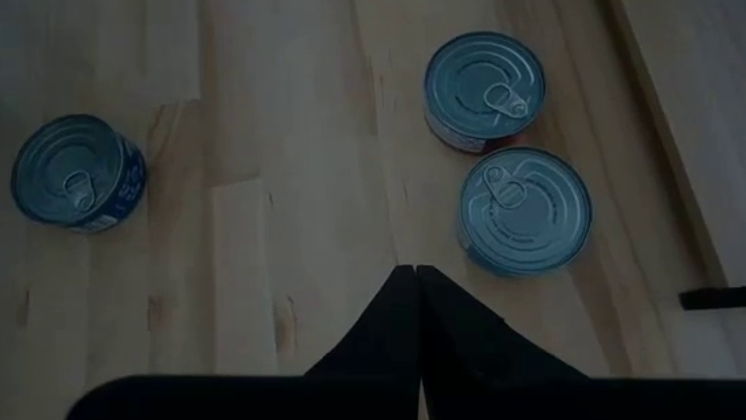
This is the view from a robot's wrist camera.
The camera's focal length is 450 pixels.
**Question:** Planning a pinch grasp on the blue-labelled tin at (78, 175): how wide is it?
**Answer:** 9.0 centimetres.

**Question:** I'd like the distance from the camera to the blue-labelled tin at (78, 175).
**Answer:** 32.0 centimetres.

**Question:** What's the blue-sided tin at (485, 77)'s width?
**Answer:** 9.0 centimetres.

